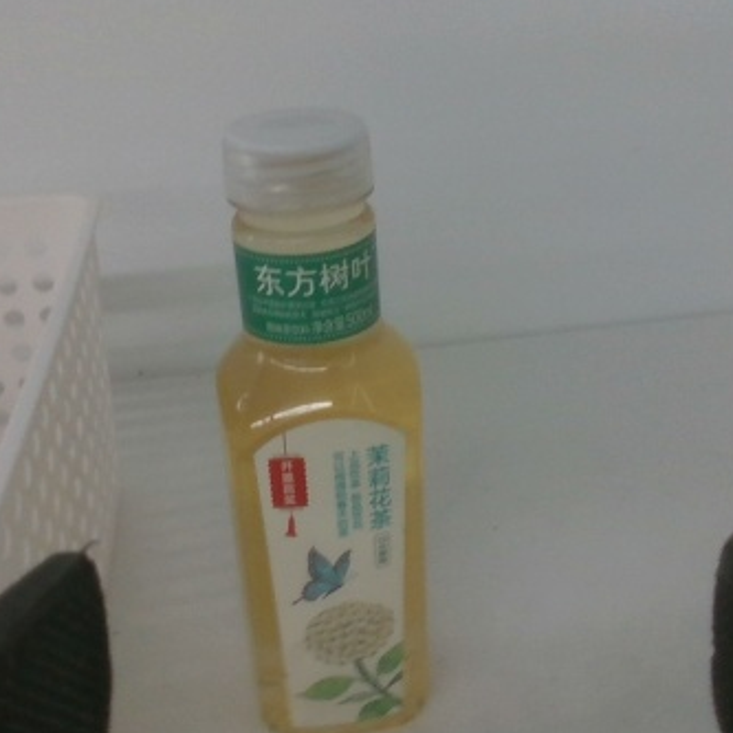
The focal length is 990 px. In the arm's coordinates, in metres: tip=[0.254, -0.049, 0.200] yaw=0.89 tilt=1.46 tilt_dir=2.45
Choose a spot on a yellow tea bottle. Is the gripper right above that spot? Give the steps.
Yellow tea bottle: pixel (320, 373)
Spot straight below the gripper: below the image
Gap right in the image: about -0.020 m
Gap up in the image: about 0.152 m
Image right, in the arm's axes = (cos(yaw), sin(yaw)) = (cos(0.89), sin(0.89)) = (0.629, 0.777)
Image up, in the arm's axes = (-sin(yaw), cos(yaw)) = (-0.777, 0.629)
Move = gap right * image right + gap up * image up = -0.020 * (0.629, 0.777) + 0.152 * (-0.777, 0.629) = (-0.131, 0.080) m
New position = tip + move = (0.254, -0.049) + (-0.131, 0.080) = (0.123, 0.031) m
Length of the move = sqrt((-0.131)^2 + 0.080^2) = 0.153 m
Lined up (within 0.02 m)? 0.153 >= 0.02, so no
